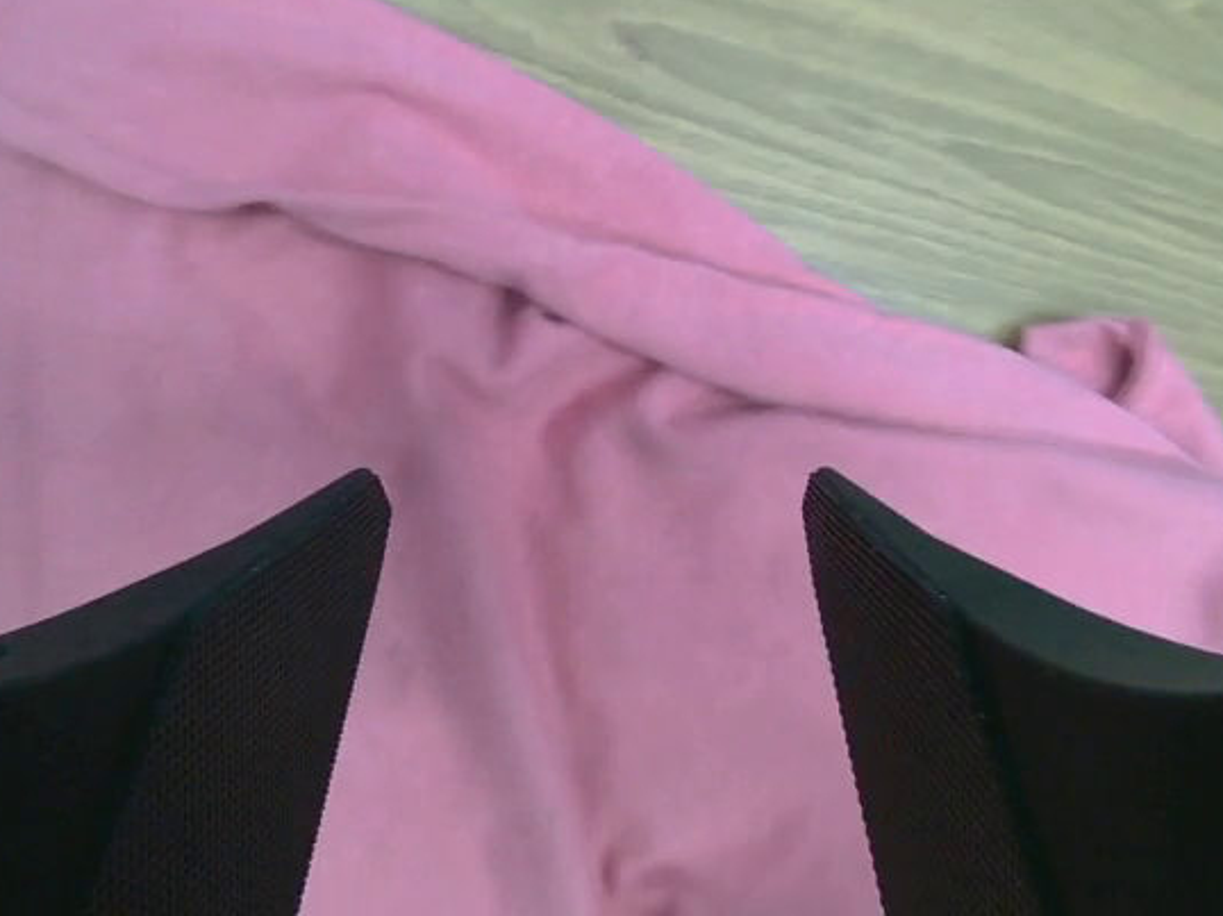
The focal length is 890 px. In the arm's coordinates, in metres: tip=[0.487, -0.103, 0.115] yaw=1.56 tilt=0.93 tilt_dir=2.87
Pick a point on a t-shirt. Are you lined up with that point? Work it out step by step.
T-shirt: at (576, 394)
Going straight down, the gripper lands at: (489, 442)
Gap right in the image ≈ 0.025 m
Gap up in the image ≈ 0.012 m
Image right, in the arm's axes = (cos(yaw), sin(yaw)) = (cos(1.56), sin(1.56)) = (0.011, 1.000)
Image up, in the arm's axes = (-sin(yaw), cos(yaw)) = (-1.000, 0.011)
Move = gap right × image right + gap up × image up = 0.025 × (0.011, 1.000) + 0.012 × (-1.000, 0.011) = (-0.012, 0.025) m
Goal = tip + move = (0.487, -0.103) + (-0.012, 0.025) = (0.475, -0.078) m
Length of the move = √((-0.012)² + 0.025²) = 0.028 m
Lined up (within 0.02 m)? 0.028 ≥ 0.02, so no
